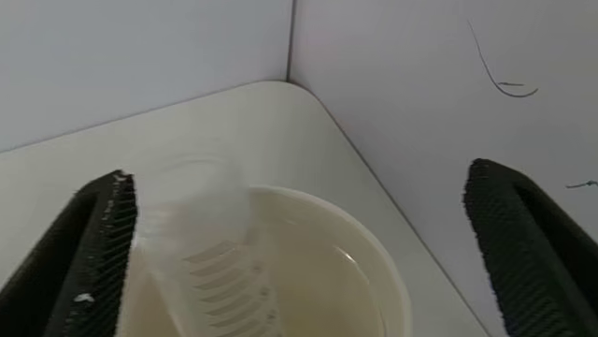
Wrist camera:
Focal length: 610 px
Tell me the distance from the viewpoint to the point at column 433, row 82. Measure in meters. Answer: 0.232
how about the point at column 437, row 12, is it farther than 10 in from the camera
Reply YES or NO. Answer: NO
